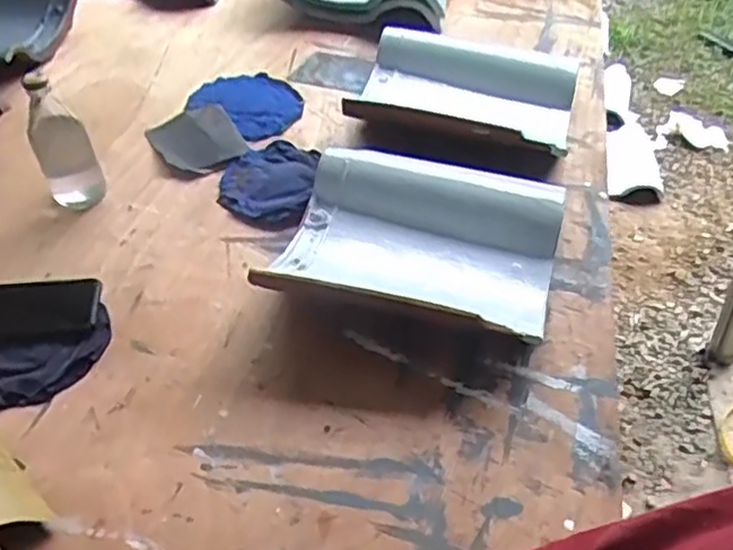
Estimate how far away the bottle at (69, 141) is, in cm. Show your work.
Edge pixels: (29, 72), (88, 209)
Real size ~ 18.7 cm
Size in the image = sqrt((88 - 29)**2 + (209 - 72)**2) = 149 px
Focal length ~ 700 px
Distance from the camera = focal length * real size / size in the image = 700 * 18.7 / 149 = 87.9 cm
